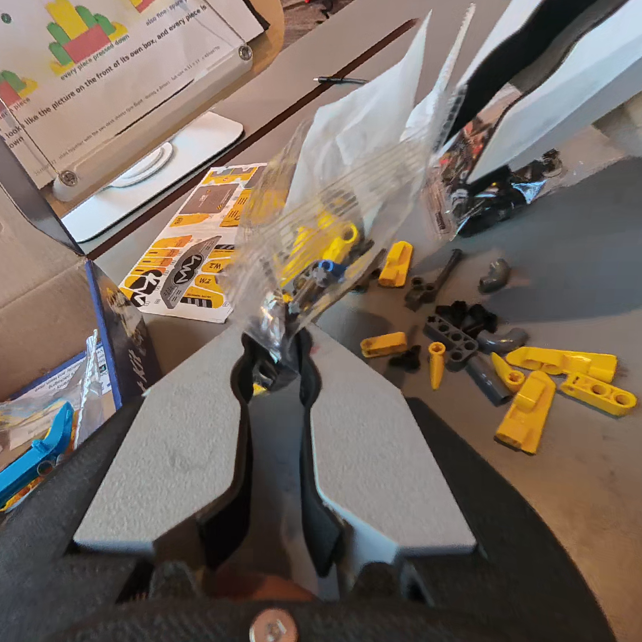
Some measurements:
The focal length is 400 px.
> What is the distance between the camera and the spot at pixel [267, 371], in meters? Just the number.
0.124
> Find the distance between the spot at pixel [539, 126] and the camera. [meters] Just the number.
0.153
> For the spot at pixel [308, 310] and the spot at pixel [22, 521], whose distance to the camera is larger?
spot at pixel [308, 310]
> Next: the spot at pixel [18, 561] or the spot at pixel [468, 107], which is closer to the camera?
spot at pixel [18, 561]
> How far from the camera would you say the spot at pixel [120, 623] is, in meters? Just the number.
0.044
